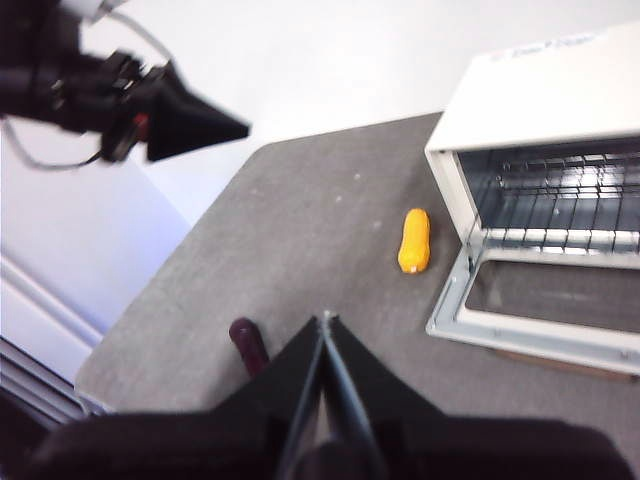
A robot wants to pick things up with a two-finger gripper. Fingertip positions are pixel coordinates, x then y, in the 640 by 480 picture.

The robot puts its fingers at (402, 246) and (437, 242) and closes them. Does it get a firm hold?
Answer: Yes

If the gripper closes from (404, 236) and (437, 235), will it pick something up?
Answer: Yes

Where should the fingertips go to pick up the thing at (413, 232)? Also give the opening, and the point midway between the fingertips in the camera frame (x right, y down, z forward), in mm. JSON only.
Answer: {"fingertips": [[394, 259], [442, 256]], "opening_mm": 77, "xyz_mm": [138, 30, 688]}

